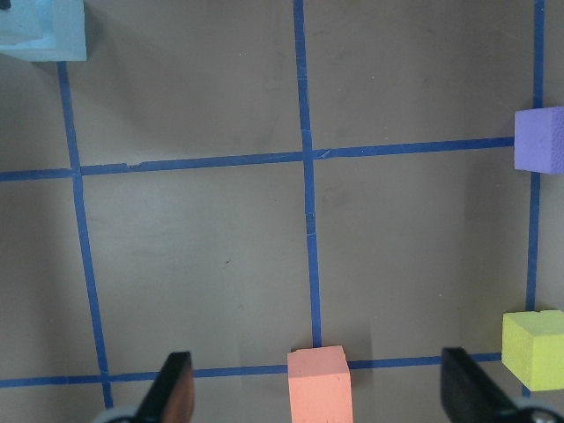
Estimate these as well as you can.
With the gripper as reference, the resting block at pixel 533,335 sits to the right.
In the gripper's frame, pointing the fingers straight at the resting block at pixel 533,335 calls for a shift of 23.2 centimeters right and 9.0 centimeters down.
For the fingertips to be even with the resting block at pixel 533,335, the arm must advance 23.2 centimeters.
